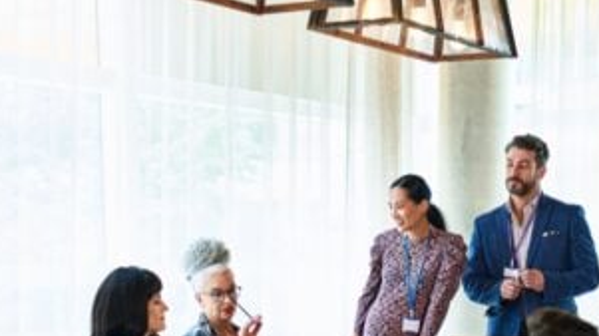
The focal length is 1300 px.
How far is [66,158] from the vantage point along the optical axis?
5.16 metres

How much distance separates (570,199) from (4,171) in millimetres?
3474

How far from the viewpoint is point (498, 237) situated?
5692 millimetres

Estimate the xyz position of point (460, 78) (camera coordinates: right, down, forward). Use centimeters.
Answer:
(91, -50, 733)

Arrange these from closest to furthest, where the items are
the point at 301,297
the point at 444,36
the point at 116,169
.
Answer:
the point at 444,36 < the point at 116,169 < the point at 301,297

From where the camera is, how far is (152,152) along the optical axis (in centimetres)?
563

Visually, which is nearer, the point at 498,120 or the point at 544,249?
the point at 544,249

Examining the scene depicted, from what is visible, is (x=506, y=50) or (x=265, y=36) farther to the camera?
(x=265, y=36)

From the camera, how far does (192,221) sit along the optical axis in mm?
5834

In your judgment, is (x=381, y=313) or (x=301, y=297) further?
(x=301, y=297)

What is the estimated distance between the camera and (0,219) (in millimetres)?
4843

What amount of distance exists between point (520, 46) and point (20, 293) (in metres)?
3.56

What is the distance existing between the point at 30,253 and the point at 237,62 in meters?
1.61

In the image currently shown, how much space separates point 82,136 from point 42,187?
331mm

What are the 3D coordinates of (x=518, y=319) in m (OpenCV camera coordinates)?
(0.94, 0.65, 5.58)

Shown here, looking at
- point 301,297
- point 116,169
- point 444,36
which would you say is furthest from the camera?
point 301,297

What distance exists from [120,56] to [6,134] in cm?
76

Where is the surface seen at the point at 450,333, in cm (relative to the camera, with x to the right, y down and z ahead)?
(86, 94, 739)

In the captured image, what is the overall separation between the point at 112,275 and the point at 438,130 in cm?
391

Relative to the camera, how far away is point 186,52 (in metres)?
5.83

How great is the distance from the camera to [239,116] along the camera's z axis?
6168 mm

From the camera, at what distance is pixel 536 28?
7322 millimetres

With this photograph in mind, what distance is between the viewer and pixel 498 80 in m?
7.32
